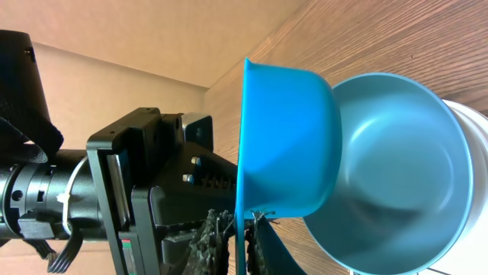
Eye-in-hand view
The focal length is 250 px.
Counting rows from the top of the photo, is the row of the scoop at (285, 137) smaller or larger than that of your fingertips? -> The row number is smaller for the scoop at (285, 137).
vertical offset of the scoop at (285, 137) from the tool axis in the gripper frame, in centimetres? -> You'd move 3.1 centimetres up.
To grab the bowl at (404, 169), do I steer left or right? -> That's right.
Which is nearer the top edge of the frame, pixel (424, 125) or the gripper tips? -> Pixel (424, 125) is closer to the top edge than the gripper tips.
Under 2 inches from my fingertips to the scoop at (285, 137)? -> Yep.
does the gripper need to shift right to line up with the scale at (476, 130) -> Yep.
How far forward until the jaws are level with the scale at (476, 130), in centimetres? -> About 11.2 centimetres along the axis.
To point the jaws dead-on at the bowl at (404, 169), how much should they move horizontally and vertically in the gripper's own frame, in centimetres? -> Go 16.1 centimetres right and 6.0 centimetres down.
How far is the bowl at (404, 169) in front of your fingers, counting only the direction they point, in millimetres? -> Roughly 138 millimetres ahead of the tips.
